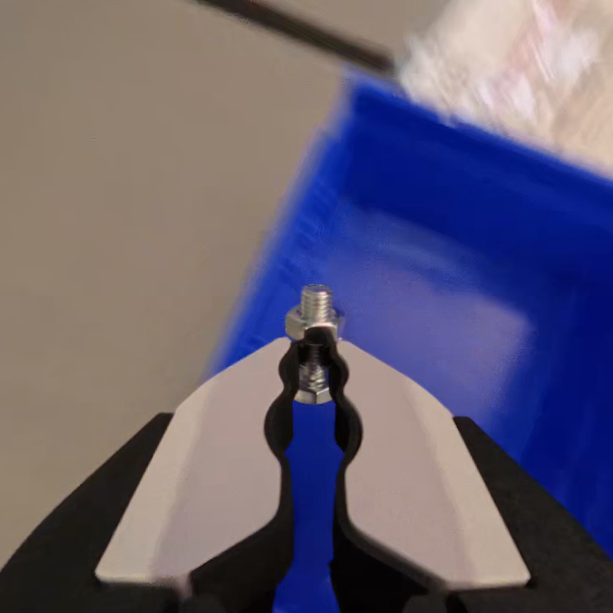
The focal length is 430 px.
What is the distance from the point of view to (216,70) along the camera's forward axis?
1.180 ft

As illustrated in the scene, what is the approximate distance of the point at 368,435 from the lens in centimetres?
8.6

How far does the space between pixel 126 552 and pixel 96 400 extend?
0.868 feet

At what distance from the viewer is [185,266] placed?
0.320 meters

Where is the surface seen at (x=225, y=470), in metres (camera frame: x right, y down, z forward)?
(-0.015, 0.031, 0.076)

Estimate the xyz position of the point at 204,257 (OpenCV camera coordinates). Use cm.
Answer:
(-7.3, -3.3, 32.1)

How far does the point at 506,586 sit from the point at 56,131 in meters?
0.396

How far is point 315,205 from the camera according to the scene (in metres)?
0.248

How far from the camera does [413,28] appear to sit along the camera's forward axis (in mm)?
369

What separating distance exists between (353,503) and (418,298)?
0.256 metres

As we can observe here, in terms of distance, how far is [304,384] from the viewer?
13.8 centimetres

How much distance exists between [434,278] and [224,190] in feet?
0.549

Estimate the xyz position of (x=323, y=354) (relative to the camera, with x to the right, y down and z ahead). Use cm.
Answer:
(0.6, 1.6, 13.5)

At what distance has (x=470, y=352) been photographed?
301 mm

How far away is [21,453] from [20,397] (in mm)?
38

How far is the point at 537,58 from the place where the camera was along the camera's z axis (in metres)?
0.362

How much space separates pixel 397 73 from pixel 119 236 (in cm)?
24.3

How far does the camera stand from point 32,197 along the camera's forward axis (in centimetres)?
33.2
